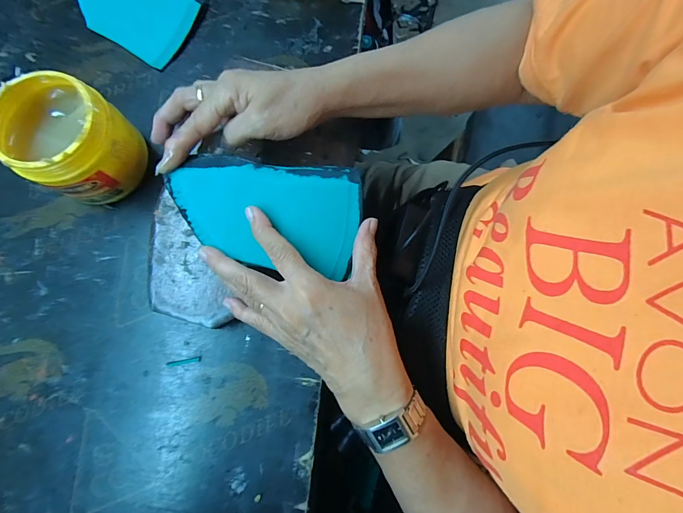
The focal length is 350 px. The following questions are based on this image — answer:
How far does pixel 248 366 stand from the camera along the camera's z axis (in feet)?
1.07

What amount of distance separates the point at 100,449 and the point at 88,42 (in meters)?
0.43

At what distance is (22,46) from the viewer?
0.40m

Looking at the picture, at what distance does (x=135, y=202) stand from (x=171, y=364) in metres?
0.17

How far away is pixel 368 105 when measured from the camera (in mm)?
306

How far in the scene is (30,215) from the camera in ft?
1.18

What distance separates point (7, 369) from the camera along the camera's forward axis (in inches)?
12.96

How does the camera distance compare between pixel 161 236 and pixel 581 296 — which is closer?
pixel 581 296

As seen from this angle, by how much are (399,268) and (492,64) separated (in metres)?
0.20

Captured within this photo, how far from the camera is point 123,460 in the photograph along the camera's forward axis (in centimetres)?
31.2

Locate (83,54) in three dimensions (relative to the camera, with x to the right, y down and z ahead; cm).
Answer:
(-29.2, -22.8, 39.2)

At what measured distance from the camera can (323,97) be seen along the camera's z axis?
0.28 m

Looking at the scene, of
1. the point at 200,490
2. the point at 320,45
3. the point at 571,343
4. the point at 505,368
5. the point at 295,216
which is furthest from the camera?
the point at 320,45

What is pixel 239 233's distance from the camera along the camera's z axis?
0.28 metres

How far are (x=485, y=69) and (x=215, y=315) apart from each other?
1.067 ft

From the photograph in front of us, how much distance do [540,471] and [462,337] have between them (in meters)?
0.09

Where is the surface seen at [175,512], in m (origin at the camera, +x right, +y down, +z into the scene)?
(-0.146, 0.225, 0.305)

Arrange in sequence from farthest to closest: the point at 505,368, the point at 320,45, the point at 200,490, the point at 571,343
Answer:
the point at 320,45 > the point at 200,490 > the point at 505,368 > the point at 571,343

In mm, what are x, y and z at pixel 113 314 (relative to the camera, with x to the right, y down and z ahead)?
(-223, 57, 339)

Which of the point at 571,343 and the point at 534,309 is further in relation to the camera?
the point at 534,309

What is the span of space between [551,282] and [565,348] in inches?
1.54

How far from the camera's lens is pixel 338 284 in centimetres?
25.5

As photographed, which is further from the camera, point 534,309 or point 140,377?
point 140,377
